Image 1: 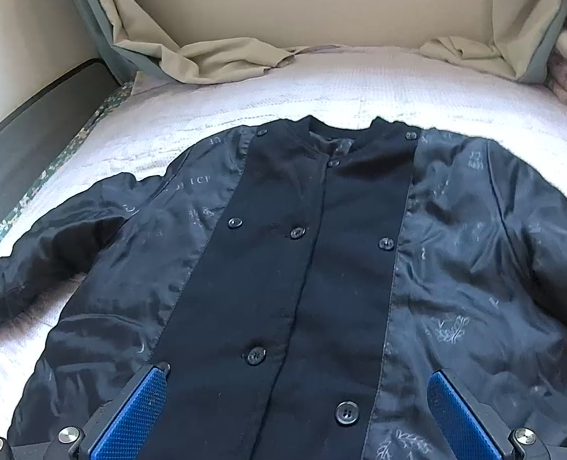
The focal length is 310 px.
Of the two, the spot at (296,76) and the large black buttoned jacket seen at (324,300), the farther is the spot at (296,76).
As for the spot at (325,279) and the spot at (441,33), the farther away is the spot at (441,33).
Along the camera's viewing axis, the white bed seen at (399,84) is 53.8 cm out.
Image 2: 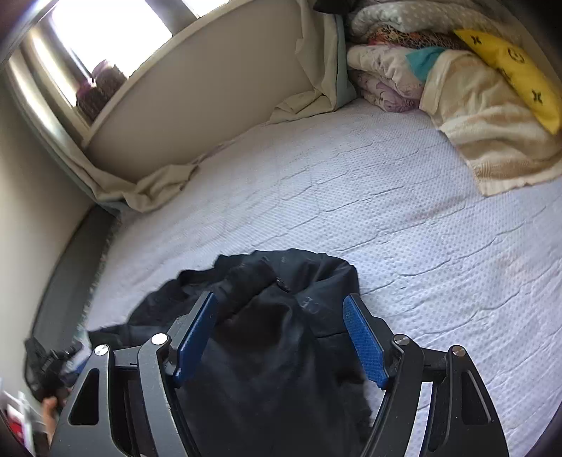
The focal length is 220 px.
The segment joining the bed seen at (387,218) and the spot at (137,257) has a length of 73.7 cm.
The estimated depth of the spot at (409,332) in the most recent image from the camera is 17.4 cm.
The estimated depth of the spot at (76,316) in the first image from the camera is 24.9 cm.
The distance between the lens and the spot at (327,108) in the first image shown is 50.2 cm.
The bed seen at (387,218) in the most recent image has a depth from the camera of 27.8 cm.
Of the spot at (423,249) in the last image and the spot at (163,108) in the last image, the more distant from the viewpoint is the spot at (163,108) in the last image.
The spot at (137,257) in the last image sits 62.8 cm from the camera.
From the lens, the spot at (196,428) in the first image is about 16.8 cm away.
